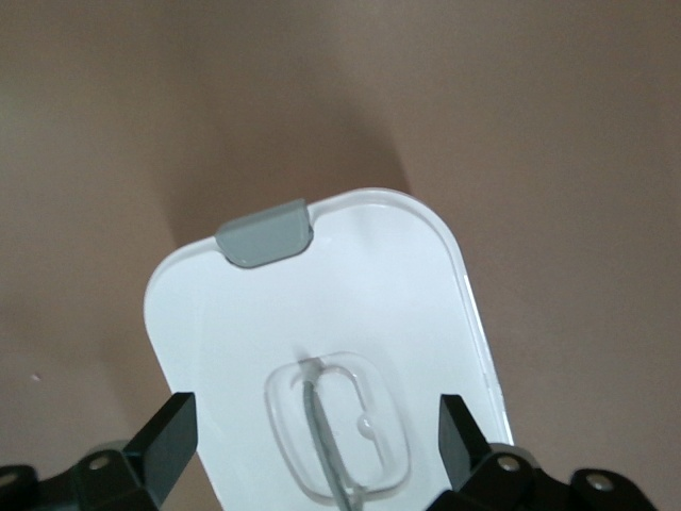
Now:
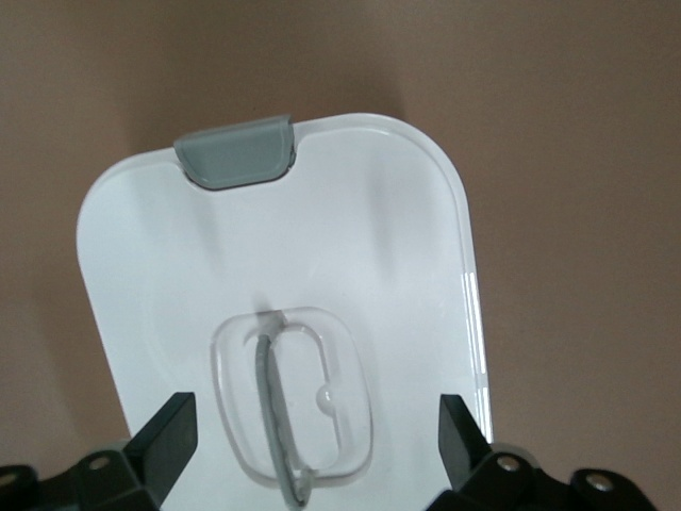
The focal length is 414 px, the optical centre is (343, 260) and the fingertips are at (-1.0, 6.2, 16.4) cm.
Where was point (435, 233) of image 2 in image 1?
[436, 280]
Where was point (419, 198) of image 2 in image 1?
[419, 254]
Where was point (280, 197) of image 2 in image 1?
[305, 267]
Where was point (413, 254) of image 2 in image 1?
[420, 299]
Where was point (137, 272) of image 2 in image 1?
[197, 340]
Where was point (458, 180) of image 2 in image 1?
[448, 232]
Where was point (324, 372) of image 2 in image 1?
[360, 403]
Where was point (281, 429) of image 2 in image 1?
[332, 456]
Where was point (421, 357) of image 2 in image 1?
[440, 381]
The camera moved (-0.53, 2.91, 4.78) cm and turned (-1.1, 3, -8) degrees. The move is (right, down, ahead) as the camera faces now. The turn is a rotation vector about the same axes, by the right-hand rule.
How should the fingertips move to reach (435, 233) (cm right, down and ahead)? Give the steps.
In image 1: (436, 280)
Lens distortion: small
Without the rotation = (436, 280) rotated by (1.1, -3, 8) degrees = (410, 283)
Disparity in y = 283 − 233 = 50 px
Pixels from centre = 283 − 260 = 23 px
Depth = (focal length × move down − pixels from centre × move ahead) ÷ disparity = (414 × 2.91 − 23 × 4.78) ÷ 50 = (1204.74 − 109.94) ÷ 50 = 1094.8 ÷ 50 = 21.9 cm
Right of the camera = (x − centre x) × depth ÷ focal length = (435 − 343) × 21.9 ÷ 414 = 4.9 cm
Down from the camera = (y − centre y) × depth ÷ focal length = (233 − 260) × 21.9 ÷ 414 = -1.4 cm
From the fingertips = (right, down, depth) − fingertips = (4.9, -1.4, 21.9) − (-1.0, 6.2, 16.4) = (5.9, -7.6, 5.5) cm
Between the fingers? no
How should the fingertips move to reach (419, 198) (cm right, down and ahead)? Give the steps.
In image 1: (419, 254)
Lens distortion: small
Without the rotation = (419, 254) rotated by (1.1, -3, 8) degrees = (398, 255)
Disparity in y = 255 − 198 = 57 px
Pixels from centre = 255 − 260 = -5 px
Depth = (focal length × move down − pixels from centre × move ahead) ÷ disparity = (414 × 2.91 − (-5) × 4.78) ÷ 57 = (1204.74 − (-23.9)) ÷ 57 = 1228.64 ÷ 57 = 21.6 cm
Right of the camera = (x − centre x) × depth ÷ focal length = (419 − 343) × 21.6 ÷ 414 = 4.0 cm
Down from the camera = (y − centre y) × depth ÷ focal length = (198 − 260) × 21.6 ÷ 414 = -3.2 cm
From the fingertips = (right, down, depth) − fingertips = (4.0, -3.2, 21.6) − (-1.0, 6.2, 16.4) = (5.0, -9.4, 5.2) cm
Between the fingers? no
